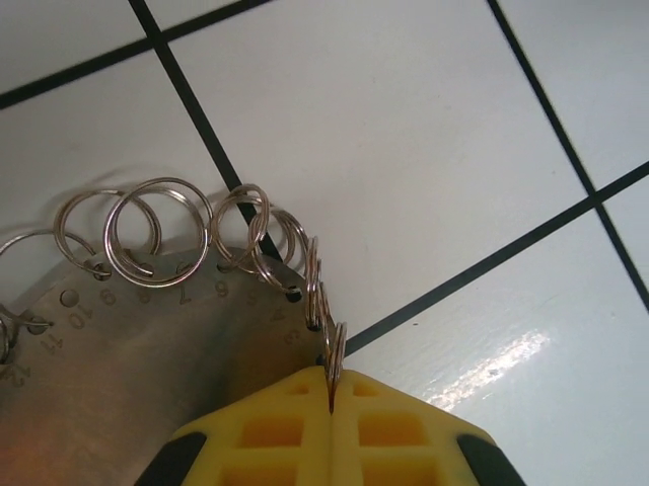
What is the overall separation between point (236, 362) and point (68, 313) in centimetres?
4.3

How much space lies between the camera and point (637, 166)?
0.432ft

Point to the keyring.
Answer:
(208, 235)

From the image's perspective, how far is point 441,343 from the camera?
0.117 metres

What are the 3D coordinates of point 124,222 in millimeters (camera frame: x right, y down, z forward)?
(-52, -6, 105)

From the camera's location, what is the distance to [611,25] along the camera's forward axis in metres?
0.133

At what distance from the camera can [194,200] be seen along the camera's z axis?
0.108 m

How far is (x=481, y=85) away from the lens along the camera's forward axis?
12.4cm

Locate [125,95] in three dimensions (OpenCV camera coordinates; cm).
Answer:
(-5.3, -4.0, 10.7)

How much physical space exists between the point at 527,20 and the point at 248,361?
0.447 feet

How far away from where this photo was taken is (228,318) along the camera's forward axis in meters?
0.104

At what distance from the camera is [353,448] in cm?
6.1

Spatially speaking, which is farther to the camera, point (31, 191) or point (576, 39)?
point (576, 39)

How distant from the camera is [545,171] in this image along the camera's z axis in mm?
126

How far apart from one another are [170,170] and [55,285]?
4.0 centimetres

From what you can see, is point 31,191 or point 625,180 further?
point 625,180

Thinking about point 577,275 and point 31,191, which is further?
point 577,275
